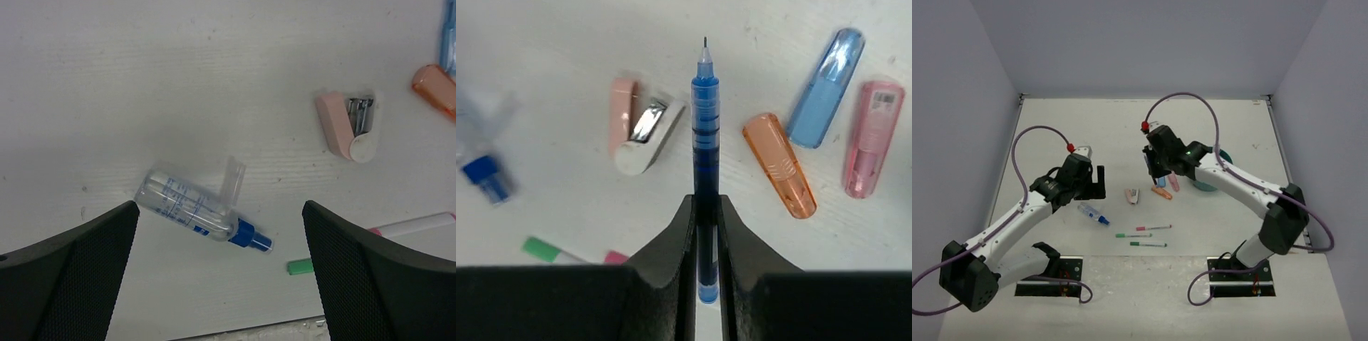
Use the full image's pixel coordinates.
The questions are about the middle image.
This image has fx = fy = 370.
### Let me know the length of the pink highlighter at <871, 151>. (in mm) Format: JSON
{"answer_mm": 85}

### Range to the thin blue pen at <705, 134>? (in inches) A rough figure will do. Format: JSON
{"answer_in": 5}

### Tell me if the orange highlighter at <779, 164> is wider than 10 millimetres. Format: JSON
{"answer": true}

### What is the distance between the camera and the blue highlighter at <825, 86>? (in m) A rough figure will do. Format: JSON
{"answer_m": 0.25}

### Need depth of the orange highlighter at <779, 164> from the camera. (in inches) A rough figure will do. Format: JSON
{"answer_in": 10}

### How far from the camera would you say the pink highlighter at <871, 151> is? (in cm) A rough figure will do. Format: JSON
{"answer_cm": 26}

